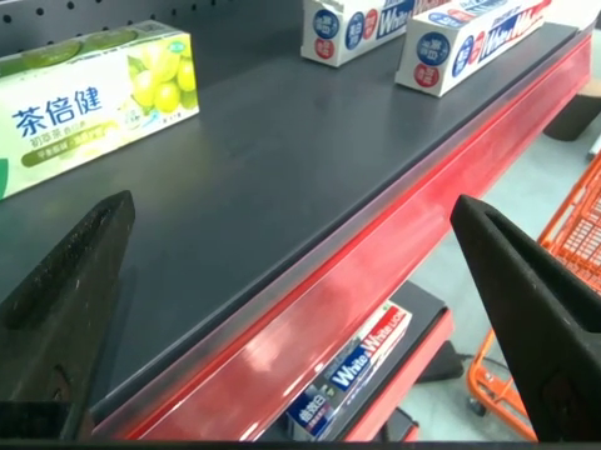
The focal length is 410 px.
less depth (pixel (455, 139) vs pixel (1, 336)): pixel (1, 336)
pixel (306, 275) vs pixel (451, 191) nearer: pixel (306, 275)
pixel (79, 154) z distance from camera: 21.4 centimeters
